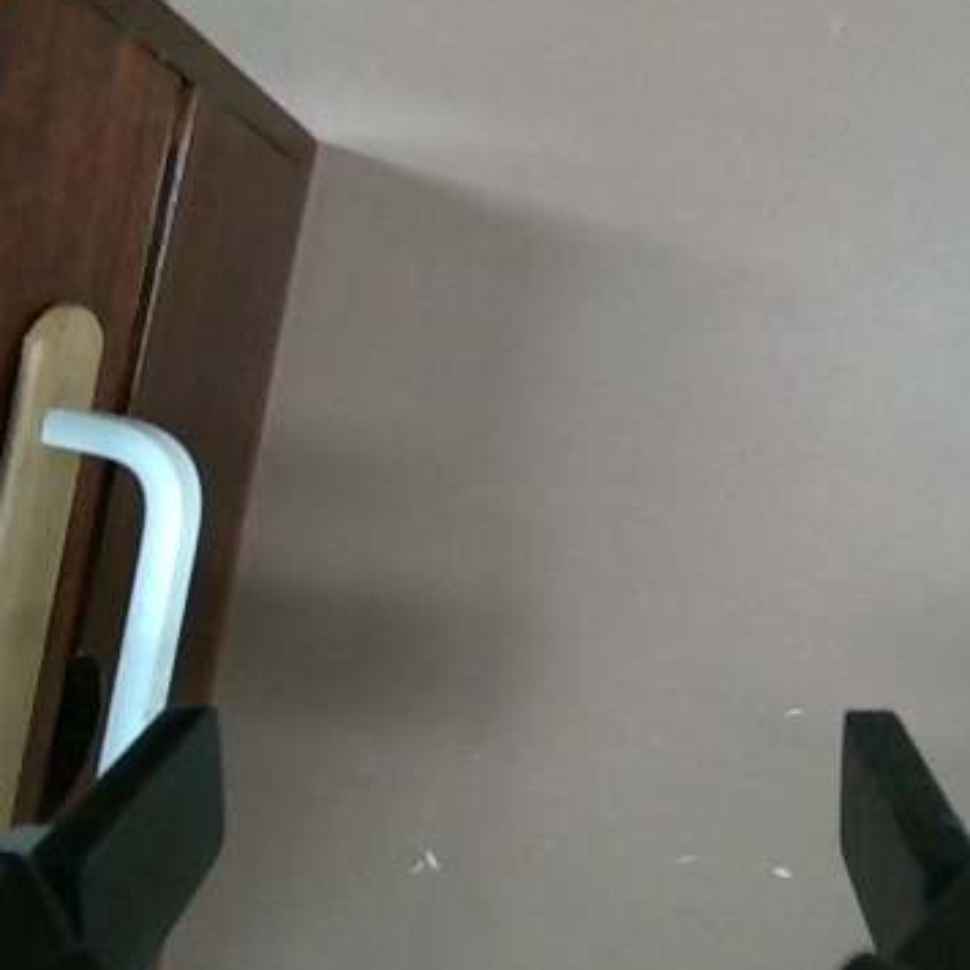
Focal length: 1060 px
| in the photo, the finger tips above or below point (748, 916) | above |
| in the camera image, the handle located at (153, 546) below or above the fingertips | above |
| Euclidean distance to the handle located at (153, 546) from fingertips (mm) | 94 |
